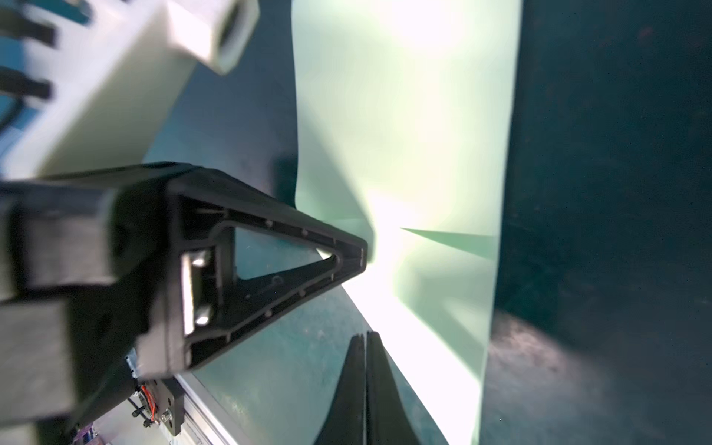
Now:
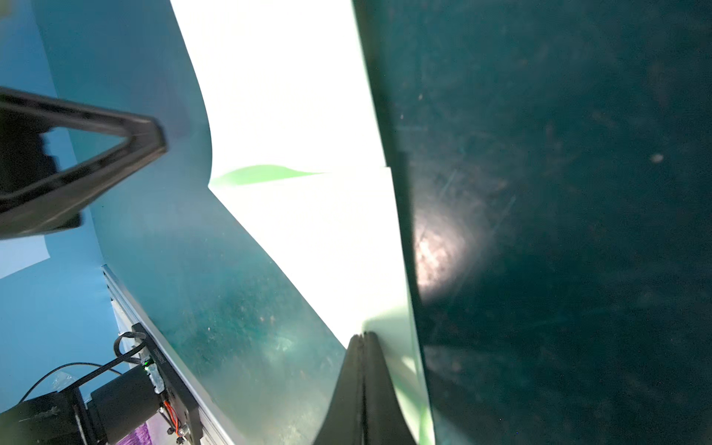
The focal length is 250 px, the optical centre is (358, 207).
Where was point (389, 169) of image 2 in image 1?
[498, 251]
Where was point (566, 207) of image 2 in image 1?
[634, 314]
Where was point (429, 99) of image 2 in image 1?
[544, 212]
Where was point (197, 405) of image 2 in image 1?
[183, 393]
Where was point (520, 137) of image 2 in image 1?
[612, 261]
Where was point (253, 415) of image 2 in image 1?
[267, 410]
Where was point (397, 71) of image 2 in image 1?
[521, 183]
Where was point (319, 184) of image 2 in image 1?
[417, 242]
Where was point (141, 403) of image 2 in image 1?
[117, 386]
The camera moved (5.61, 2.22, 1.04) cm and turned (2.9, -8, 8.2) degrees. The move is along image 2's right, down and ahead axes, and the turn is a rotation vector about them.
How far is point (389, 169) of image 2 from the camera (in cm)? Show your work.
Match in image 1: (498, 251)
Lens distortion: small
With the camera's turn undone = (498, 251) rotated by (-2.9, 8, -8.2) degrees = (556, 244)
Shift in x = 556 - 389 = 167 px
Pixels from centre = 556 - 358 = 198 px
Depth = (focal length * move right - pixels from centre * move ahead) / shift = (250 * 5.61 - 198 * 1.04) / 167 = (1402.5 - 205.92) / 167 = 1196.58 / 167 = 7.2 cm
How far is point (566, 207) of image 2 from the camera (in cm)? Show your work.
Match in image 1: (634, 314)
Lens distortion: small
With the camera's turn undone = (634, 314) rotated by (-2.9, 8, -8.2) degrees = (752, 300)
Shift in x = 752 - 566 = 186 px
Pixels from centre = 752 - 358 = 394 px
Depth = (focal length * move right - pixels from centre * move ahead) / shift = (250 * 5.61 - 394 * 1.04) / 186 = (1402.5 - 409.76) / 186 = 992.74 / 186 = 5.3 cm
